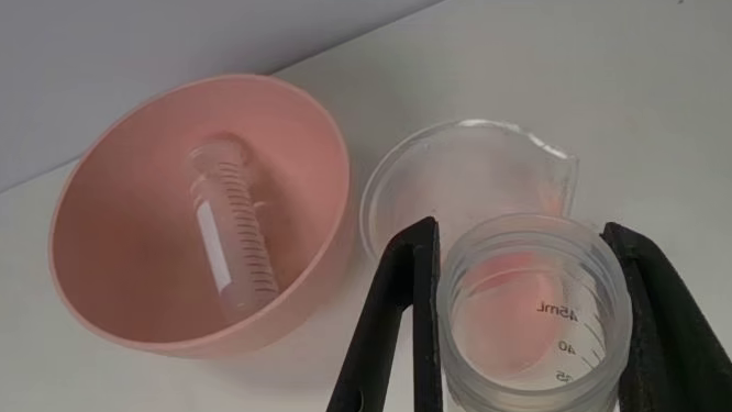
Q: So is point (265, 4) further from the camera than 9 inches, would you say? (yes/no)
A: Yes
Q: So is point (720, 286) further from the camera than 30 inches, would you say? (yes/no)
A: No
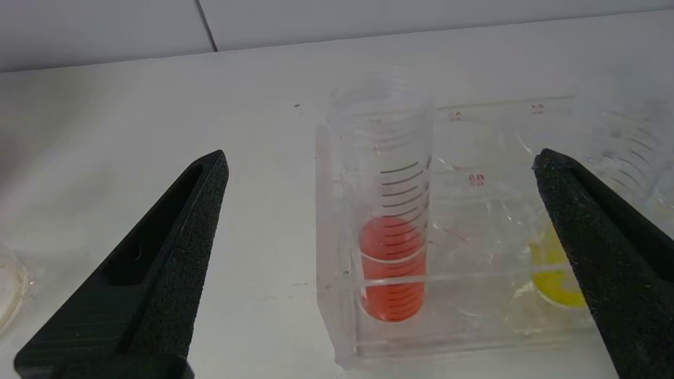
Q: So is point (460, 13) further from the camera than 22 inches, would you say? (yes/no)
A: No
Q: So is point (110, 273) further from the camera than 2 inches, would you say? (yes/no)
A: Yes
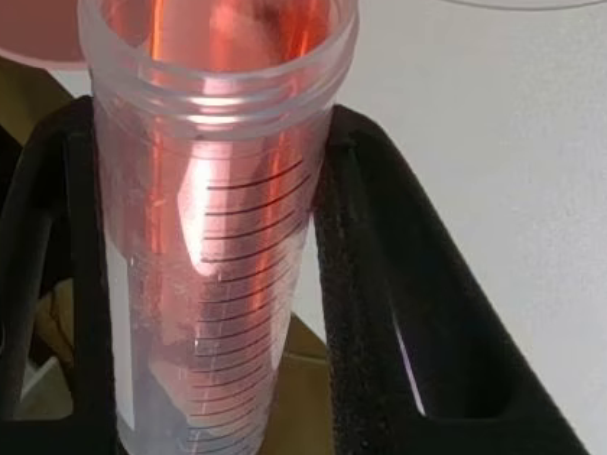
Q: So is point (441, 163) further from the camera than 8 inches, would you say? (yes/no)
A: Yes
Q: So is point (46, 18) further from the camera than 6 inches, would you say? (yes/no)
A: Yes
